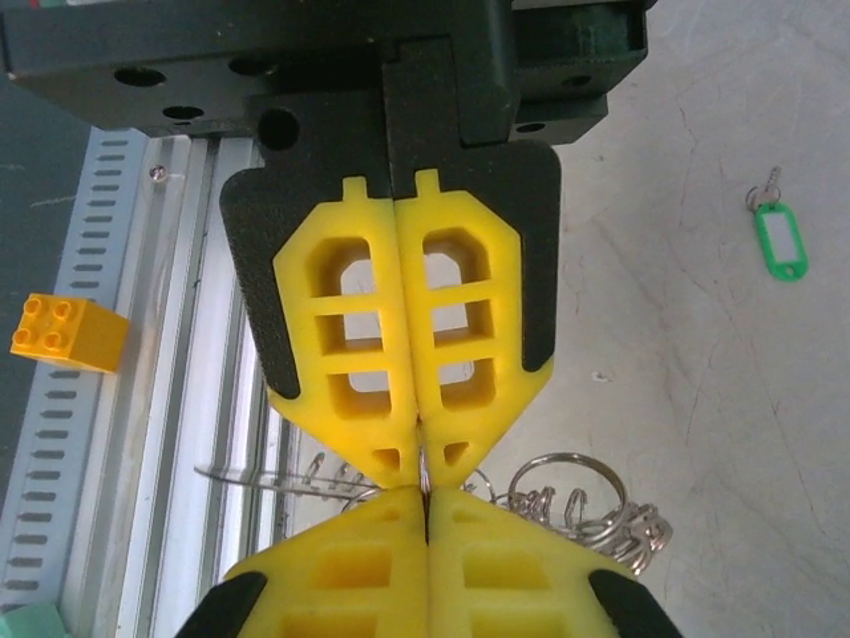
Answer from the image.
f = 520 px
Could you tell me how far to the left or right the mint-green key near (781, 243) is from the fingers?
Right: 20.6 centimetres

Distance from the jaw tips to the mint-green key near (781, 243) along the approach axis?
22.0 centimetres

